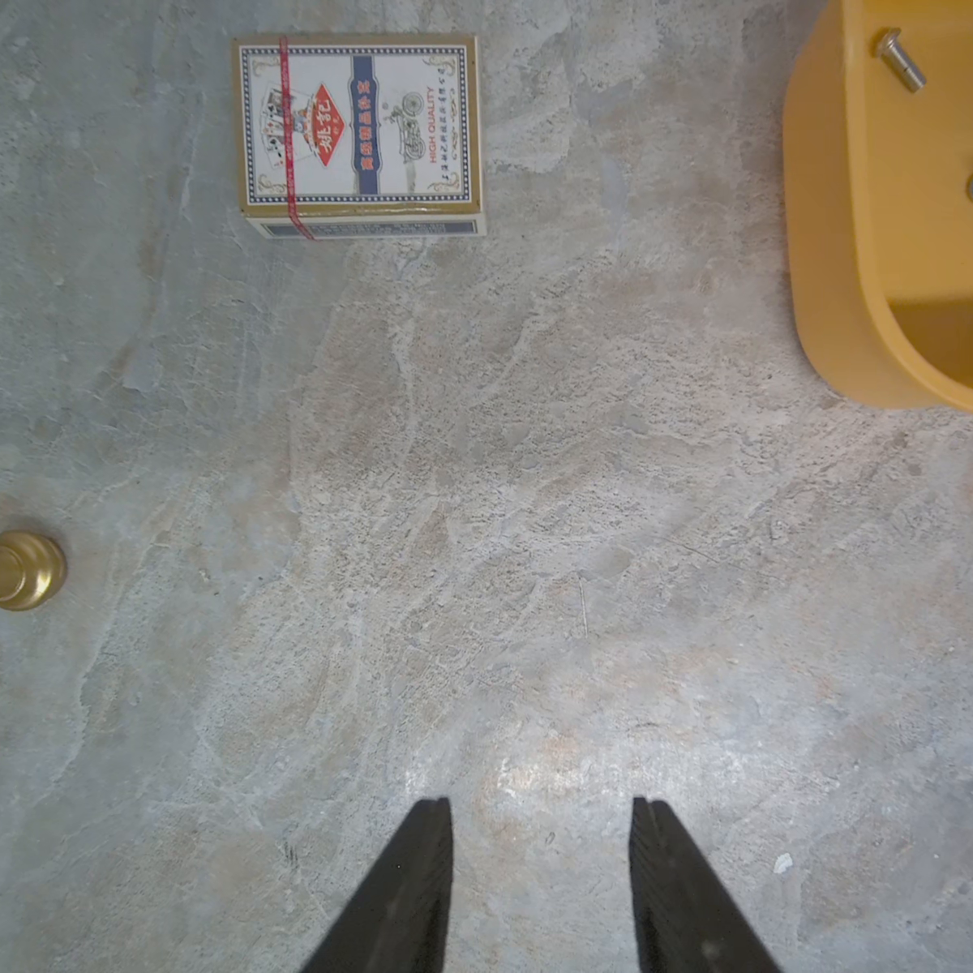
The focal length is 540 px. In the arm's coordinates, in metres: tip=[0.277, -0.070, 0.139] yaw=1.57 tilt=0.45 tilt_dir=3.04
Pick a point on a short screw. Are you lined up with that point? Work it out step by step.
Short screw: at (886, 49)
Where the gripper would land: (530, 633)
Error right in the image ≈ 0.137 m
Error up in the image ≈ 0.214 m
Image right, in the arm's axes = (cos(yaw), sin(yaw)) = (cos(1.57), sin(1.57)) = (0.001, 1.000)
Image up, in the arm's axes = (-sin(yaw), cos(yaw)) = (-1.000, 0.001)
Move = error right * image right + error up * image up = 0.137 * (0.001, 1.000) + 0.214 * (-1.000, 0.001) = (-0.214, 0.137) m
Target = tip + move = (0.277, -0.070) + (-0.214, 0.137) = (0.063, 0.067) m
Distance to move = sqrt((-0.214)^2 + 0.137^2) = 0.254 m
Lined up (within 0.02 m)? 0.254 >= 0.02, so no
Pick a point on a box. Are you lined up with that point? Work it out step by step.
Box: at (383, 96)
Where the gripper would land: (530, 633)
Error right in the image ≈ -0.052 m
Error up in the image ≈ 0.187 m
Image right, in the arm's axes = (cos(yaw), sin(yaw)) = (cos(1.57), sin(1.57)) = (0.001, 1.000)
Image up, in the arm's axes = (-sin(yaw), cos(yaw)) = (-1.000, 0.001)
Move = error right * image right + error up * image up = -0.052 * (0.001, 1.000) + 0.187 * (-1.000, 0.001) = (-0.187, -0.052) m
Target = tip + move = (0.277, -0.070) + (-0.187, -0.052) = (0.090, -0.122) m
Distance to move = sqrt((-0.187)^2 + (-0.052)^2) = 0.194 m
Lined up (within 0.02 m)? 0.194 >= 0.02, so no
